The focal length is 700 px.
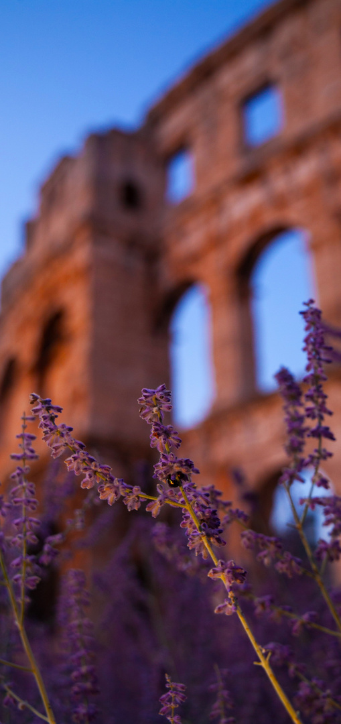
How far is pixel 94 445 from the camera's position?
11.6 meters

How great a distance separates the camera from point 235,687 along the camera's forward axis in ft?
12.6

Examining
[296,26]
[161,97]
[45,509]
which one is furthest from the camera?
[161,97]

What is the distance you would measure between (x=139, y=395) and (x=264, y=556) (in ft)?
33.2

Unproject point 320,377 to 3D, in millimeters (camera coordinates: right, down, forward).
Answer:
(577, 58, 2684)

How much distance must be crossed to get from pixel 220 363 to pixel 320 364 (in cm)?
937

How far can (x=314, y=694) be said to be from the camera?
254 centimetres

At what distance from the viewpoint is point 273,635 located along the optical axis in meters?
4.32

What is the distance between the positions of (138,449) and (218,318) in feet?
8.88

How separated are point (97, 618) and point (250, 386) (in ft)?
14.5

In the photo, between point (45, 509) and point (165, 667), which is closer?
point (165, 667)

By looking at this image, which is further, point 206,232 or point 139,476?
point 206,232

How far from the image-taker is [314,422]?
9164 millimetres

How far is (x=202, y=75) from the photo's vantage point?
1502 centimetres

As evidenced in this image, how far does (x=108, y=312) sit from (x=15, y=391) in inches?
149

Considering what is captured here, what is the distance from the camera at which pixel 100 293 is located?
532 inches

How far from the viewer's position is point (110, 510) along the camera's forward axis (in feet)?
16.2

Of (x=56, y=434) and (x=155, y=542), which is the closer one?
(x=56, y=434)

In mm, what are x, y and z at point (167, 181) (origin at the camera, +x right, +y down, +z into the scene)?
(-76, -4079, 15781)

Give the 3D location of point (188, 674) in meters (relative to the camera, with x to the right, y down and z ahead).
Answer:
(0.10, 1.80, 4.04)

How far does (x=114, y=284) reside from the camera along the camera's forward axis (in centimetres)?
1387

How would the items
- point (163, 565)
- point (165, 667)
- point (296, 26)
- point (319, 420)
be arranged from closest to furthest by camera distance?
point (319, 420) < point (165, 667) < point (163, 565) < point (296, 26)

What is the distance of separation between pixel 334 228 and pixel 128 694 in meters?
8.25
